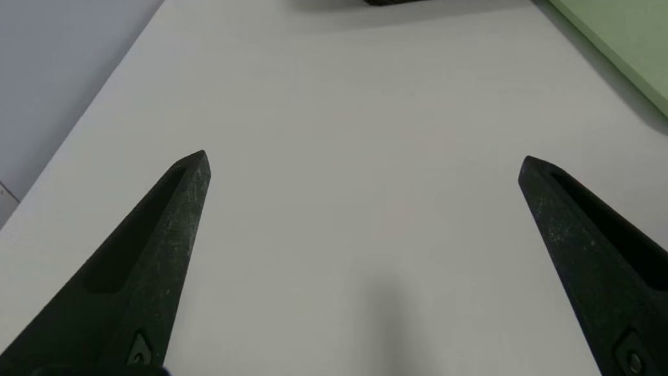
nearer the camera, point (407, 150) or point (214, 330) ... point (214, 330)
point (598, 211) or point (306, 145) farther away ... point (306, 145)
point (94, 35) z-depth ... 40.6 centimeters
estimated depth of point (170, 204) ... 9.6 centimeters
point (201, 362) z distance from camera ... 19.1 centimeters
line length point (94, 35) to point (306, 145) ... 27.5 centimeters
